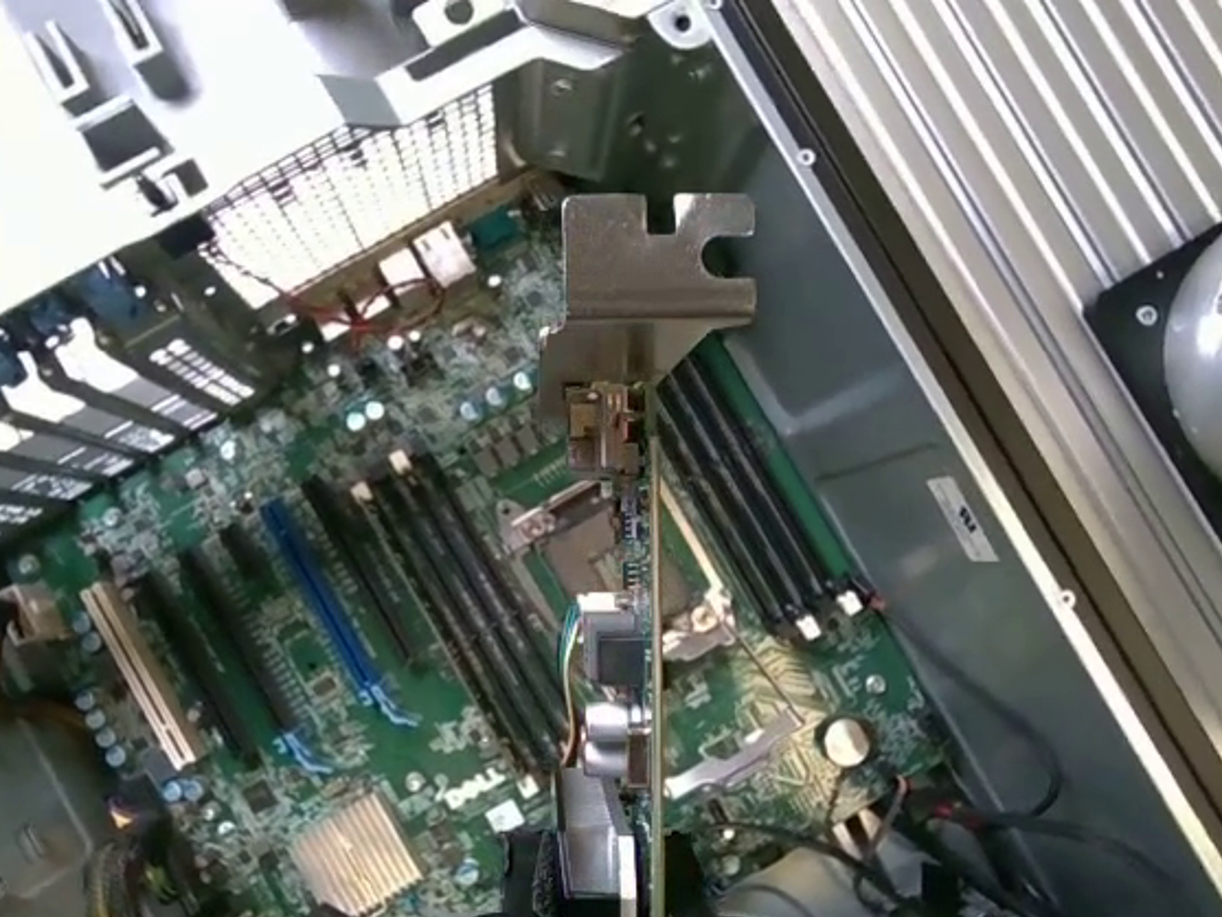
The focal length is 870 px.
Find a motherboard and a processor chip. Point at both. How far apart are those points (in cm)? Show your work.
Motherboard: at (314, 604), depth ≈ 36.8 cm
Processor chip: at (352, 856), depth ≈ 36.5 cm
Offset in the image plane ≈ 10.8 cm
Depth offset = 36.8 - 36.5 = 0.3 cm
Distance = √(offset in the image plane² + depth offset²) = √(10.8² + 0.3²) = 10.8 cm
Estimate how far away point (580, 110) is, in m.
0.28
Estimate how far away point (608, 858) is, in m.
0.12
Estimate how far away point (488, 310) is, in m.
0.38
